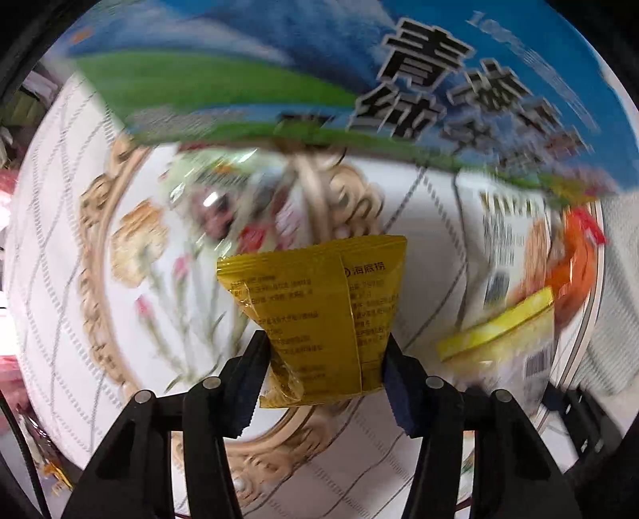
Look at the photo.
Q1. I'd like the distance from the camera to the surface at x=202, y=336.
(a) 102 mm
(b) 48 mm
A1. a

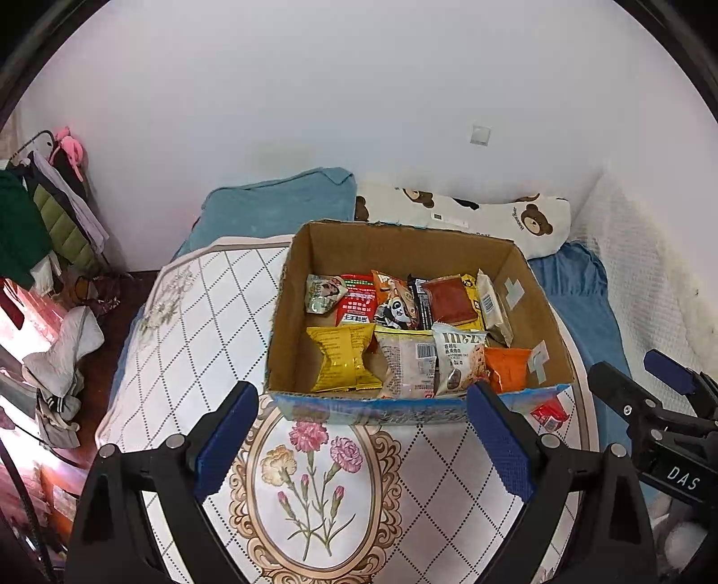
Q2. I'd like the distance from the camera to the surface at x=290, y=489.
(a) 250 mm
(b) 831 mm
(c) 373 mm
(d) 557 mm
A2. a

